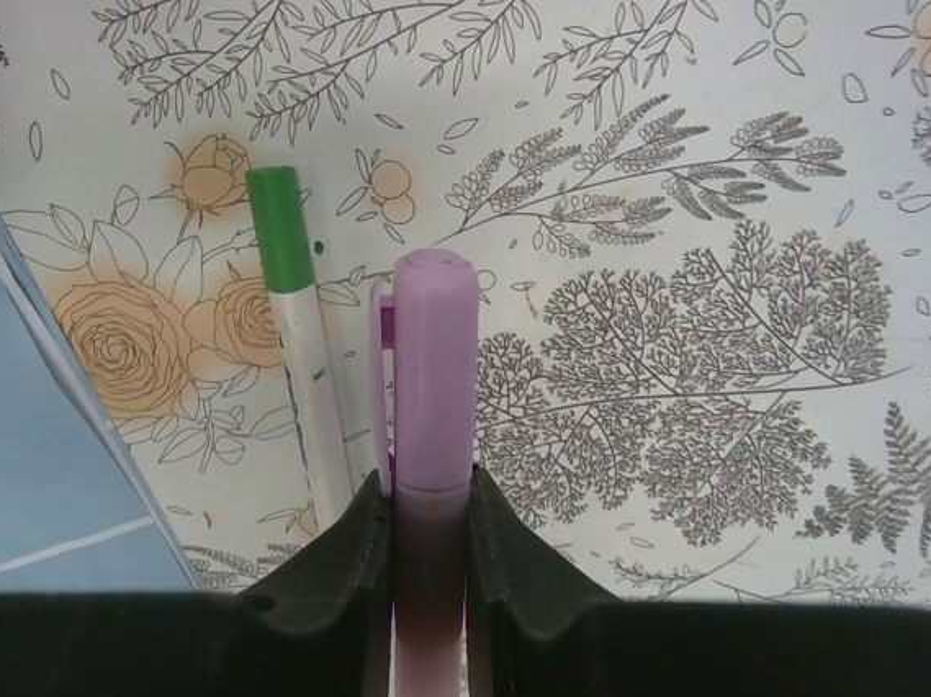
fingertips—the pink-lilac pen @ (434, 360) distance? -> 4.8 cm
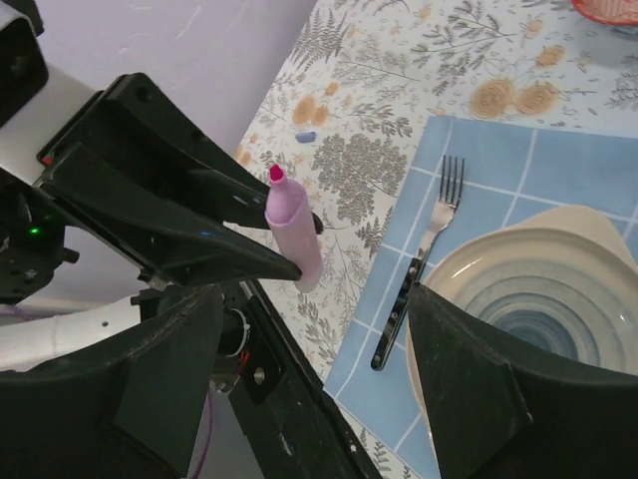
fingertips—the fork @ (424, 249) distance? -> 24.2 cm
